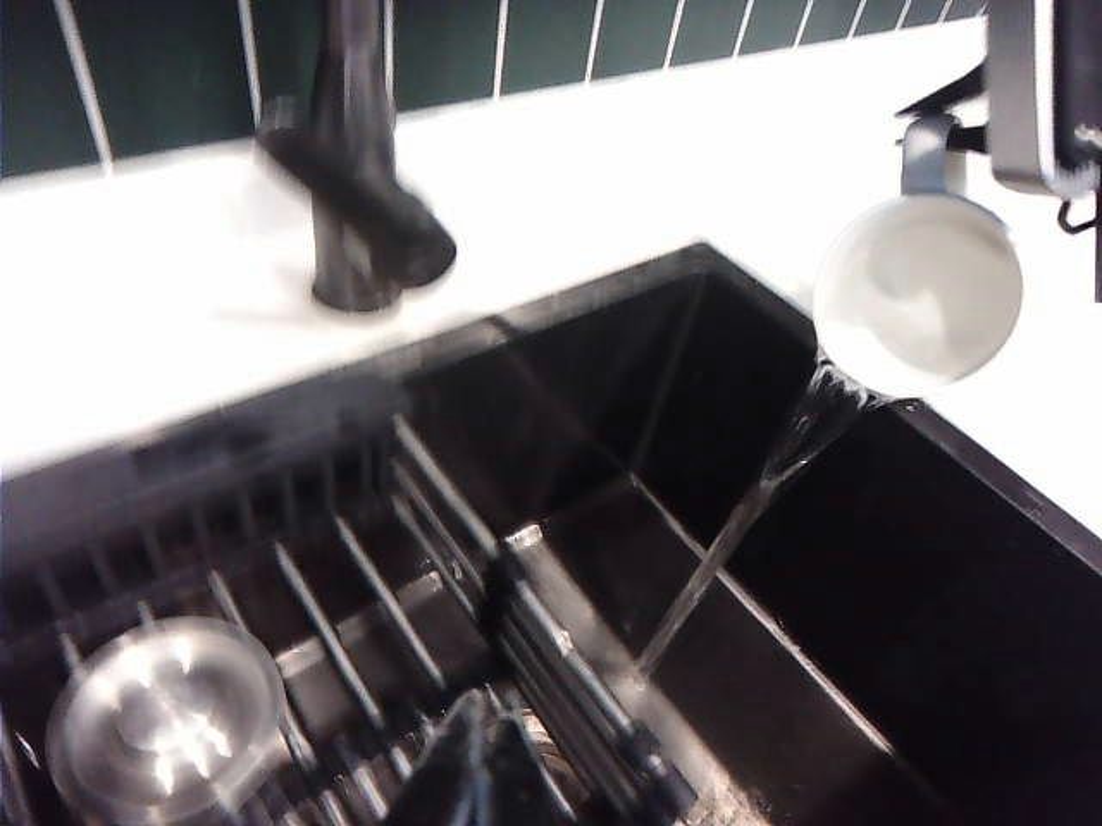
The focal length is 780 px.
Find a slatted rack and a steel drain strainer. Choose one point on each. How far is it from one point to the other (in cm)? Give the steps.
Slatted rack: at (346, 603), depth ≈ 38.4 cm
Steel drain strainer: at (164, 723), depth ≈ 30.9 cm
Offset in the image plane ≈ 5.8 cm
Depth offset = 38.4 - 30.9 = 7.5 cm
Distance = √(offset in the image plane² + depth offset²) = √(5.8² + 7.5²) = 9.5 cm
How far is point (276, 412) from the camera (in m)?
0.36
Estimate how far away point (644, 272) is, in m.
0.49
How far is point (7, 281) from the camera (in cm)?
38.3
